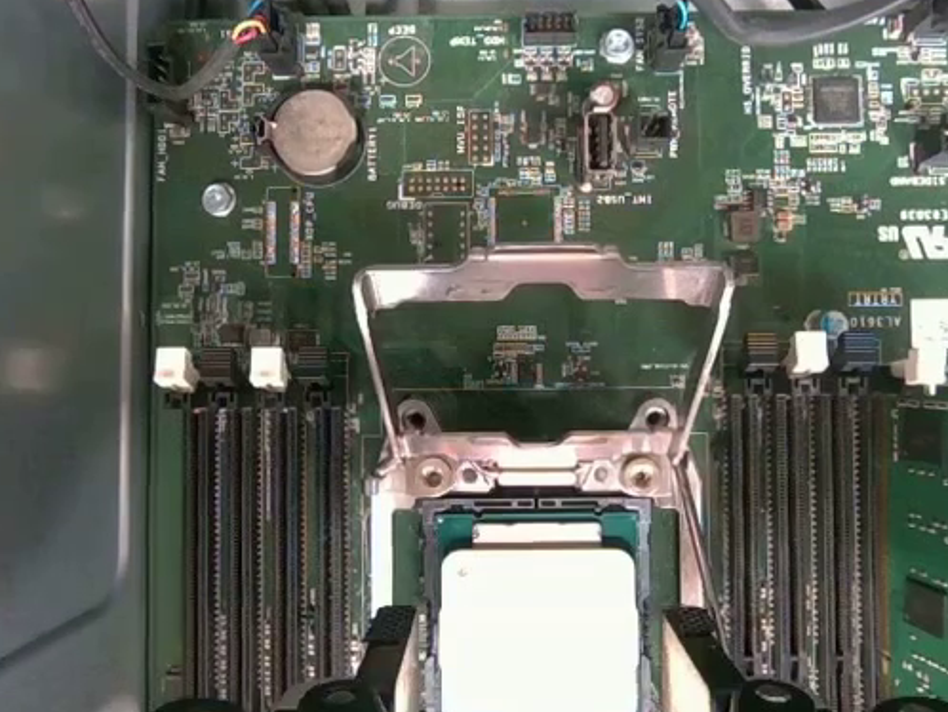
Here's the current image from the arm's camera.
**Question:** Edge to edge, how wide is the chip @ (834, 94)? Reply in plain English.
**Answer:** The chip @ (834, 94) is roughly 12 millimetres across.

